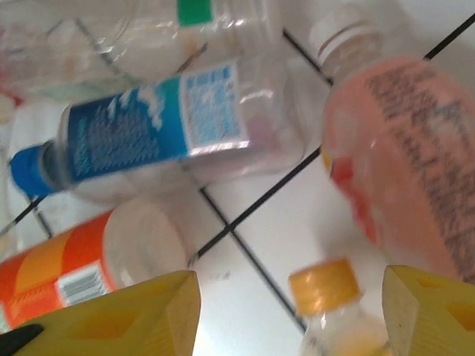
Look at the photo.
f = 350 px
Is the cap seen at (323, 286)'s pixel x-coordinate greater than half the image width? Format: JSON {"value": "yes"}
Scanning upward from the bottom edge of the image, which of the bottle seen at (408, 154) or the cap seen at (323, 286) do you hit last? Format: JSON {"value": "the bottle"}
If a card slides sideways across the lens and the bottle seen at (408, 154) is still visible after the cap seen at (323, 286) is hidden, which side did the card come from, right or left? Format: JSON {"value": "left"}
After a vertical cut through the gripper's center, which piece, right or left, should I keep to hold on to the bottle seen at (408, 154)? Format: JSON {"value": "right"}
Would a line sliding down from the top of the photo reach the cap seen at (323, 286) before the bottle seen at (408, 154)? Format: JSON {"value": "no"}
